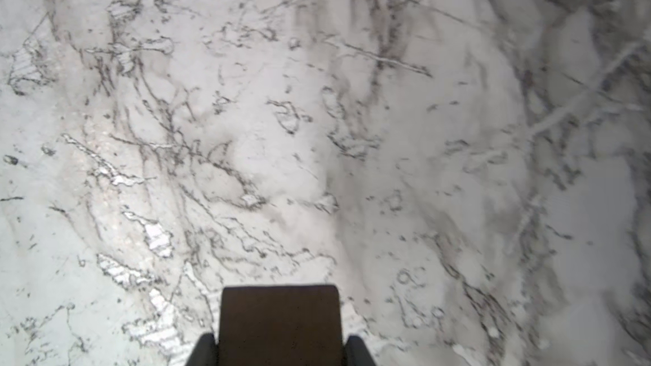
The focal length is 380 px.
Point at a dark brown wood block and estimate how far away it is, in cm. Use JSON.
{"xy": [279, 346], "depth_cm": 8.8}
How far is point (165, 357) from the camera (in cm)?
17.1
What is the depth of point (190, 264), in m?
0.17
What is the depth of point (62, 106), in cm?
15.8
